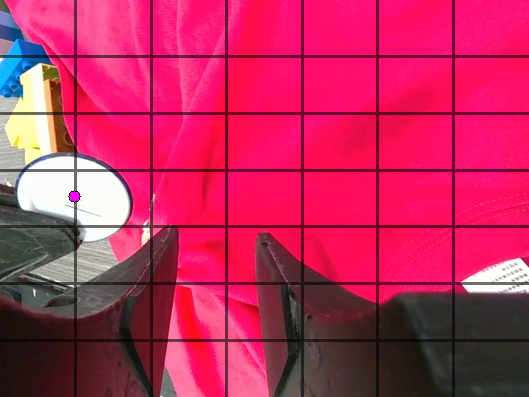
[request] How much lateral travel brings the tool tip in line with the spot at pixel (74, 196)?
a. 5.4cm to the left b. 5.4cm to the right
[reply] a
